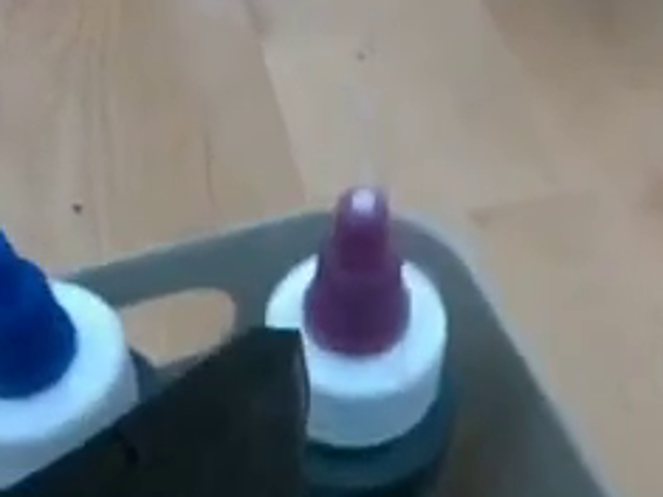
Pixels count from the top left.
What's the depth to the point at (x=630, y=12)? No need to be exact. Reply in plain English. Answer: The point at (x=630, y=12) appears at a camera distance of 36 centimeters.
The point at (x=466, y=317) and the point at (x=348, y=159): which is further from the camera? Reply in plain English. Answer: Comparing how far the point at (x=466, y=317) and the point at (x=348, y=159) are from the camera, the farther is the point at (x=348, y=159).
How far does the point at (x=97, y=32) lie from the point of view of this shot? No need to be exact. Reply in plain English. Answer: The depth of the point at (x=97, y=32) is 34 centimeters.
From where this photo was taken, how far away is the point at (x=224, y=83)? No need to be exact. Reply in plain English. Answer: As far as I can tell, the point at (x=224, y=83) is 33 centimeters from the camera.
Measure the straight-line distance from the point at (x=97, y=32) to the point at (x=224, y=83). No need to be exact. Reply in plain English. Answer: The distance of the point at (x=97, y=32) from the point at (x=224, y=83) is about 6 centimeters.
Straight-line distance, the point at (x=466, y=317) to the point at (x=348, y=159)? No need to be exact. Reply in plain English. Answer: The Euclidean distance from the point at (x=466, y=317) to the point at (x=348, y=159) measures 14 centimeters.
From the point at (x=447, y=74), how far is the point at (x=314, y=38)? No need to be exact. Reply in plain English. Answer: Measured point to point, the point at (x=447, y=74) and the point at (x=314, y=38) are 5 centimeters apart.
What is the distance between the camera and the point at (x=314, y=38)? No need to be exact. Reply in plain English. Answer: Looking through the camera, the point at (x=314, y=38) is about 34 centimeters away.
